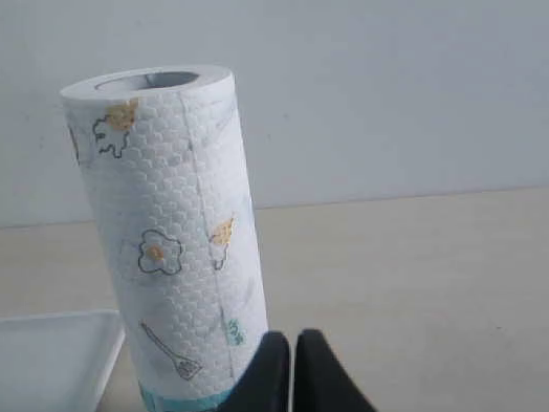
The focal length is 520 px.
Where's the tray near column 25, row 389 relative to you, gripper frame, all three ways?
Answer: It needs 0.213 metres left, 0.194 metres down and 0.247 metres forward.
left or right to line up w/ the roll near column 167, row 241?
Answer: My answer: left.
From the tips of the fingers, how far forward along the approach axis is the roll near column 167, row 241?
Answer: Around 0.125 metres forward.
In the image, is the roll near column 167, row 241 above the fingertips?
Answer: Yes.
